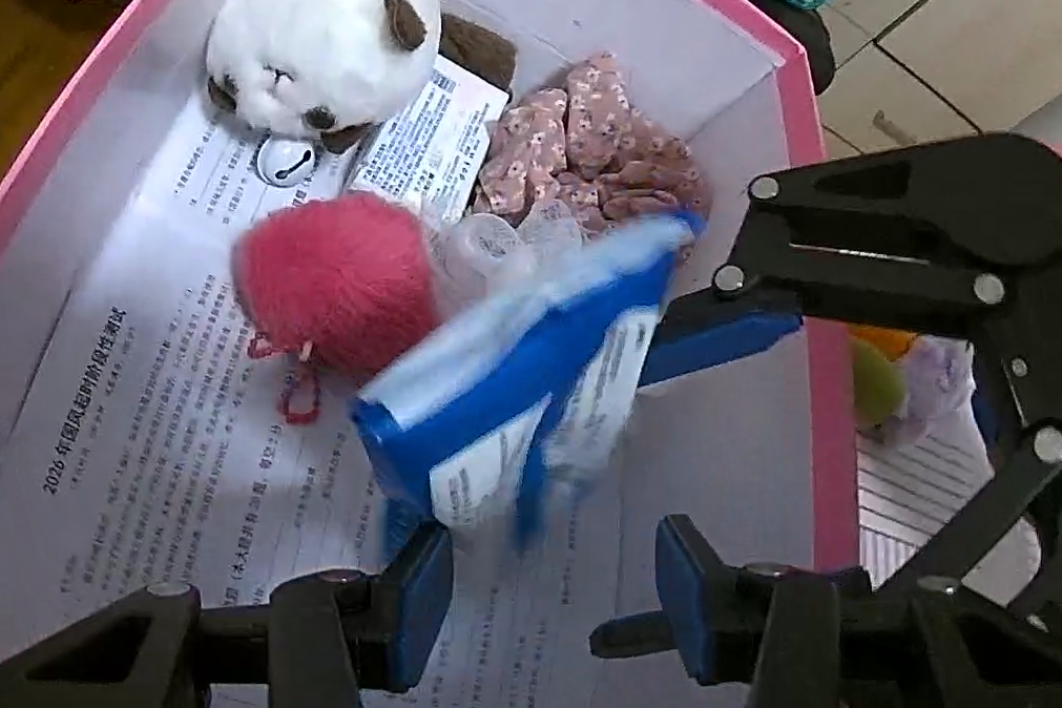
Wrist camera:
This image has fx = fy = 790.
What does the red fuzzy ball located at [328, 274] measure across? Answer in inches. Something like 2.2 in.
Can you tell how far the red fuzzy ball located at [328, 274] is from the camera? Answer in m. Its depth is about 0.216 m.
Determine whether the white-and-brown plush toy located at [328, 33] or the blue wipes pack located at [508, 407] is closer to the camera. Looks like the blue wipes pack.
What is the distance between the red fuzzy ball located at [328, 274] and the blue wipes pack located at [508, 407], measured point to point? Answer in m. My estimate is 0.089 m.
